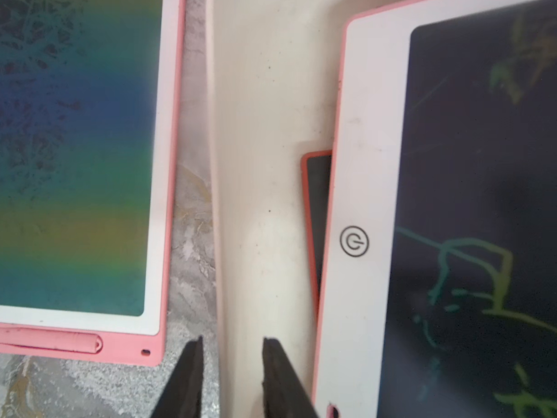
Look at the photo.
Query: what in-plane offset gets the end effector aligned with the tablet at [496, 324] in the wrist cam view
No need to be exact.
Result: You'd go 8 cm to the right and 1 cm up.
